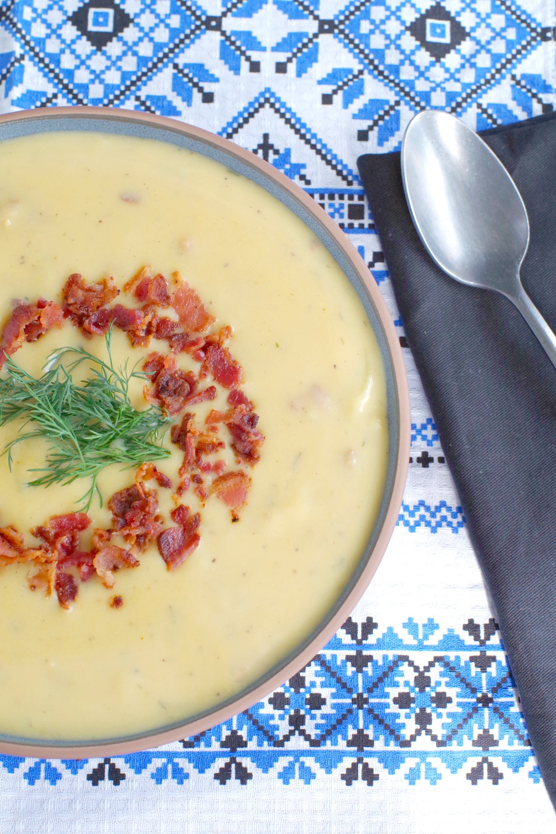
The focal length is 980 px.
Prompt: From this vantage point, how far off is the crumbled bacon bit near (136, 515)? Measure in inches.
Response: Roughly 12.5 inches from the viewpoint.

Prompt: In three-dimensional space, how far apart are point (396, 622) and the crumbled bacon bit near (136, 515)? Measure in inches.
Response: Somewhere around 4.2 inches.

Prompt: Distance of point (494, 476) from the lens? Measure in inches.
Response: 13.9 inches or so.

